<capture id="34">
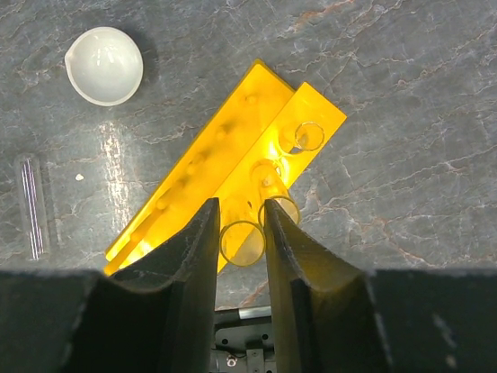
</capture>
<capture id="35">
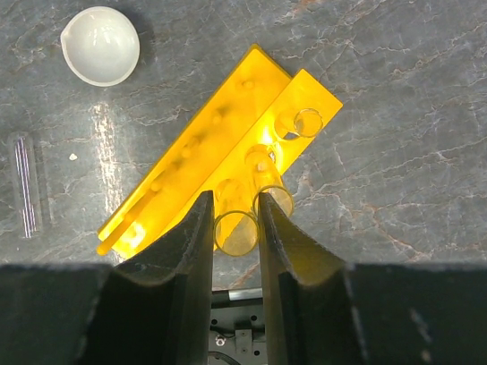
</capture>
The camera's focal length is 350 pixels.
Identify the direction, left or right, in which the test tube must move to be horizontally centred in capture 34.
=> Right.
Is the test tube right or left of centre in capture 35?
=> Left.
